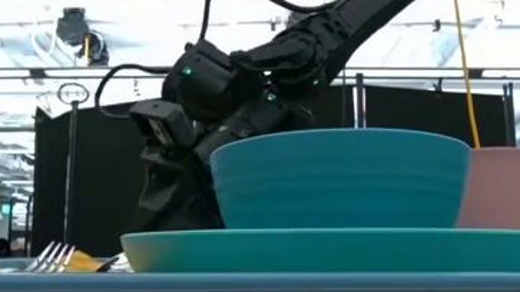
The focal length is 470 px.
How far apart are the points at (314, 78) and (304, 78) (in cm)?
1.4
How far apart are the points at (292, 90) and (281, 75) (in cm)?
3.2
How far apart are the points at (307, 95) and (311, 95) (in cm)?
0.5
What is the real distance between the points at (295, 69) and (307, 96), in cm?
4.8
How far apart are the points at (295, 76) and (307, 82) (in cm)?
1.4
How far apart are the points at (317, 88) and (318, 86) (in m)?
0.003
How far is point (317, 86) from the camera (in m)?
0.47
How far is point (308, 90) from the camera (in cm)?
47.4
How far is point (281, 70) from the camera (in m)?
0.45
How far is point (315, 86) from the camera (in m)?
0.47
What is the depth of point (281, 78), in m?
0.45
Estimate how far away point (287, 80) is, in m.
0.45
